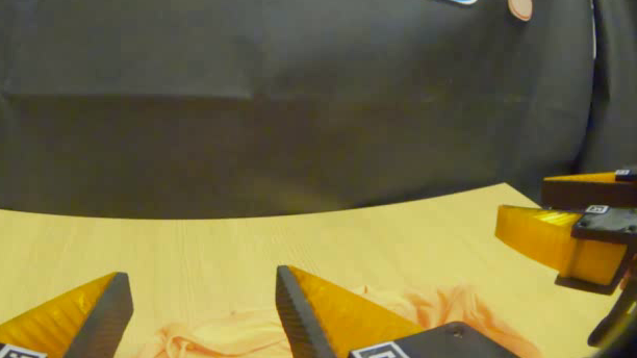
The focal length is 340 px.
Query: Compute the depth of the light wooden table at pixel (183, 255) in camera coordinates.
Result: ~37.4 centimeters
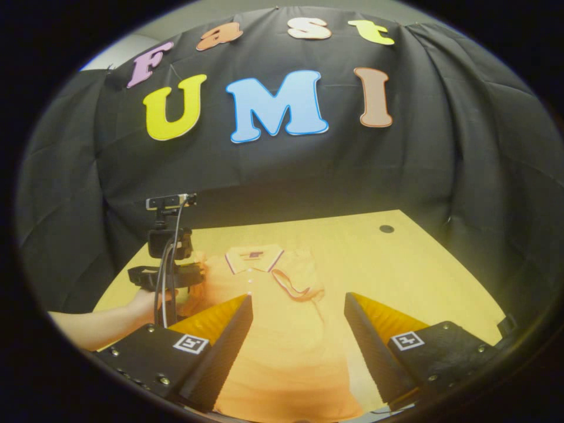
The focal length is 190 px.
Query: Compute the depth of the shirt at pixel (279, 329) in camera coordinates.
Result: ~29.1 centimeters
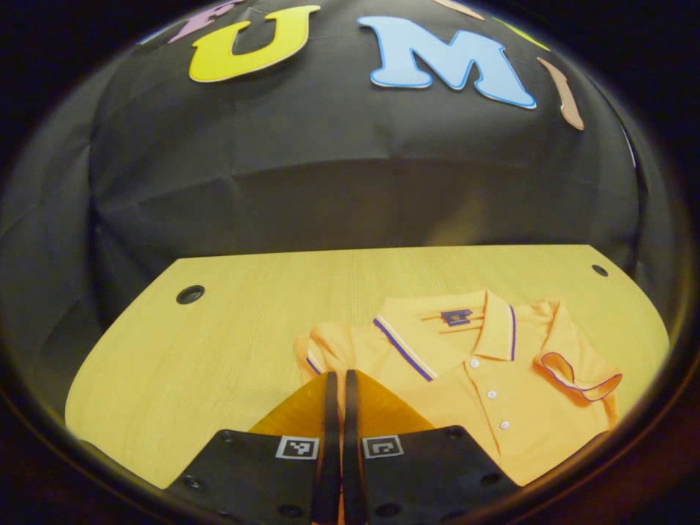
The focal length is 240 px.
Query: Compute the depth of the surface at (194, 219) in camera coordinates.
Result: ~45.6 centimeters
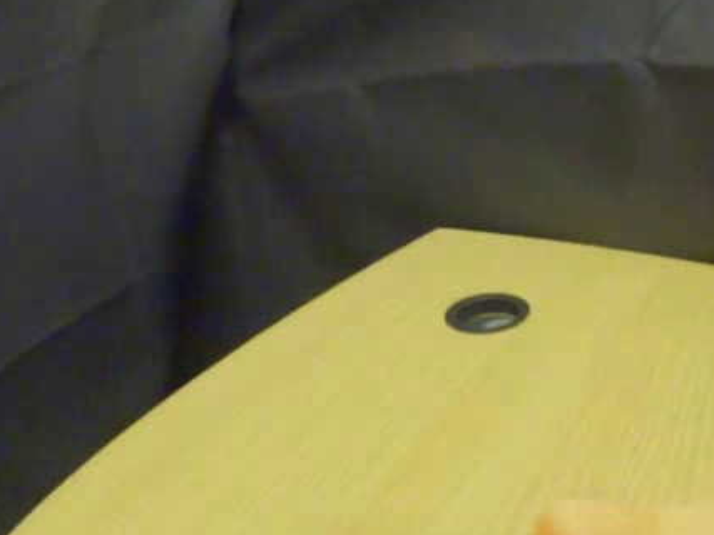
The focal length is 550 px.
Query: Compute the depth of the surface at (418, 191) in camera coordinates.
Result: ~59.8 centimeters
